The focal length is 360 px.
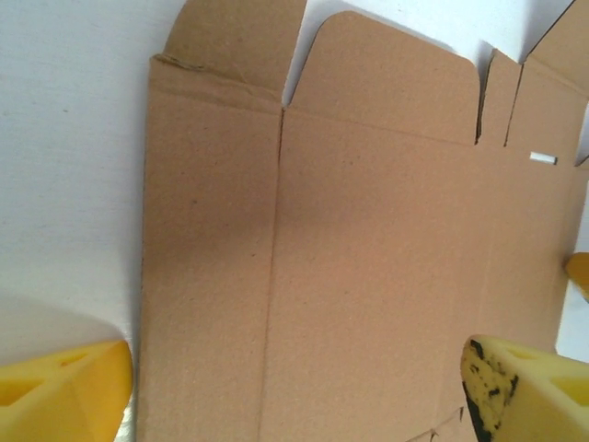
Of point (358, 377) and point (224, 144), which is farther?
point (358, 377)

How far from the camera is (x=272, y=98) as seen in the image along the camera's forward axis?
0.339 feet

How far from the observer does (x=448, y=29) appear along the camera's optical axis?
14.6 centimetres

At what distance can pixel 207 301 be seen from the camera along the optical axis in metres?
0.102

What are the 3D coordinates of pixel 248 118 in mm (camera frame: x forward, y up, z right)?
(100, 28, -12)

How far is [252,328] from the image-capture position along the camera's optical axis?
0.112m

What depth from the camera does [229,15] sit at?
0.303 ft

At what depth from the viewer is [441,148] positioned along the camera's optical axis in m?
0.155

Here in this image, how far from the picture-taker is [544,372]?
0.232 feet

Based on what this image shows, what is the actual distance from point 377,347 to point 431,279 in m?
0.042

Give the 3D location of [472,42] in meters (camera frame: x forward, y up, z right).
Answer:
(0.157, 0.078, 0.079)

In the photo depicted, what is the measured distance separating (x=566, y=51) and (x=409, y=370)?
0.199 meters

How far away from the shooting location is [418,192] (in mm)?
151

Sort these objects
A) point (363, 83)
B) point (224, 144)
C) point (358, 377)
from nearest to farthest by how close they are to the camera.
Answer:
point (224, 144)
point (363, 83)
point (358, 377)

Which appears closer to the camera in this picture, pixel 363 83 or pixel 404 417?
pixel 363 83

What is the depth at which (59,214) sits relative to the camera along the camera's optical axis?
0.078 meters

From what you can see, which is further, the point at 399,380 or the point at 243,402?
the point at 399,380

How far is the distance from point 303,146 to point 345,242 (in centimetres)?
3.9

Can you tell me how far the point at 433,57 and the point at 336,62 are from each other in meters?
0.052

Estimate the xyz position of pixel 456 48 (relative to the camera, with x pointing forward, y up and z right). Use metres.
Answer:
(0.151, 0.073, 0.070)

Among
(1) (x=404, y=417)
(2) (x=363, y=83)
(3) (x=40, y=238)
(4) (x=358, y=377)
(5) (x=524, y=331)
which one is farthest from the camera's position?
(5) (x=524, y=331)

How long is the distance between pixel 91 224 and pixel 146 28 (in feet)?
0.152

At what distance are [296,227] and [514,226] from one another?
16.1cm
